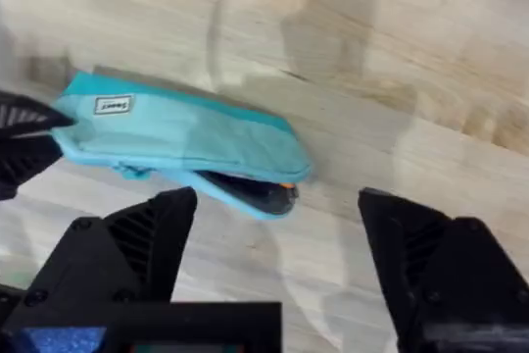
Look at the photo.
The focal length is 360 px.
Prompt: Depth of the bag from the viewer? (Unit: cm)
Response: Around 28.6 cm.

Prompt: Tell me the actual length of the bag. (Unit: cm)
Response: Around 22.5 cm.

